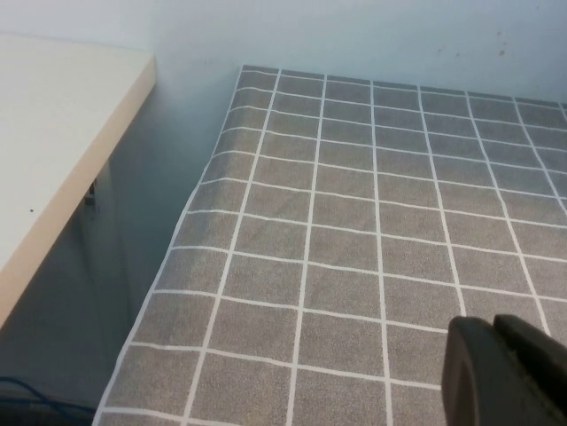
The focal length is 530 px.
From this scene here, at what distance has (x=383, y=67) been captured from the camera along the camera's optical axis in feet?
1.95

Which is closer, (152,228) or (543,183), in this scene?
(543,183)

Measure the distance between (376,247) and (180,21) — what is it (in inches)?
14.15

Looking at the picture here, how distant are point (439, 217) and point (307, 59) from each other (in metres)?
0.27

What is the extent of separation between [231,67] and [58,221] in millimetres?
292

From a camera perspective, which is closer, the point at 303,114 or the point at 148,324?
the point at 148,324

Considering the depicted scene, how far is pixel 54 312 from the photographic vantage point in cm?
83.0

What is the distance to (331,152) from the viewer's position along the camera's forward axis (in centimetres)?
47.7

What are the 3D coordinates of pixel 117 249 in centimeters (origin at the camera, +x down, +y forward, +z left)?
(4.1, 74.7, 22.7)

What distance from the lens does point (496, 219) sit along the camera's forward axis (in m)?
0.42

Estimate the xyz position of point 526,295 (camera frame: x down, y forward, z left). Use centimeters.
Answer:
(4.9, 35.3, -16.1)

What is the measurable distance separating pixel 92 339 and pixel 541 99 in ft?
2.36

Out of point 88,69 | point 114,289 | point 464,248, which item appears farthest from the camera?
point 114,289

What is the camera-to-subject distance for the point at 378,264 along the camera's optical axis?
36.4cm

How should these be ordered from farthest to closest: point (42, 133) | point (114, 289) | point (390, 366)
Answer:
point (114, 289)
point (42, 133)
point (390, 366)

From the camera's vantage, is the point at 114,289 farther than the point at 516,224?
Yes

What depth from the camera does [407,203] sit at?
1.394 feet

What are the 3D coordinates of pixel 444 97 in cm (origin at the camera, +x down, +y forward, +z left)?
(-13.3, 58.3, -17.7)

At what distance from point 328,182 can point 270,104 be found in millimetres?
141

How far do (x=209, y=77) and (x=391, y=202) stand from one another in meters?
0.30

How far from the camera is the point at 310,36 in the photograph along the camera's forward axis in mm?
582

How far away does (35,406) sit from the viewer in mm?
1011

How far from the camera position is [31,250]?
369 mm
